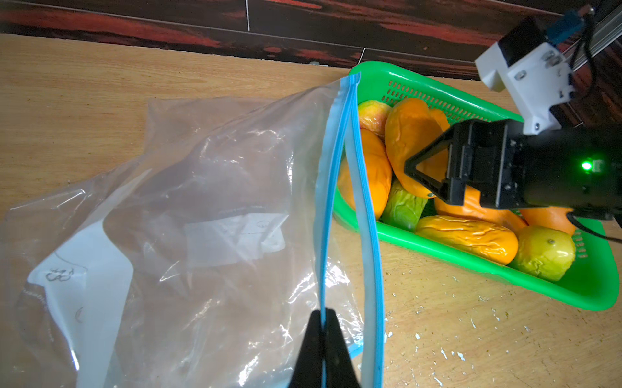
[request] Which of these is closer to the viewer: point x=388, y=172 or point x=377, y=314?
[reply] Pretty sure it's point x=377, y=314.
[request] Compute the depth of point x=421, y=281 in camera coordinates. Answer in inches.
[reply] About 12.0 inches.
[request] Estimate how far from the lens point x=388, y=24 is. Answer in inches.
[reply] It's roughly 15.8 inches from the lens.
[request] Depth-wise, how much farther is point x=411, y=79 than point x=395, y=338? Answer in inches.
[reply] Depth difference is 2.6 inches.
[request] How far is point x=411, y=79 away from point x=421, y=281? Answer in inches.
[reply] 11.1 inches or so.
[request] Point x=382, y=70 is how far from the camera? Answer in inches.
[reply] 13.0 inches.
[request] how far is point x=382, y=70 from point x=388, y=172 in real life
Answer in inches.
[reply] Close to 6.3 inches.
[request] For the log: distance between point x=388, y=24 and point x=377, y=314? Answer in inches.
[reply] Around 18.5 inches.
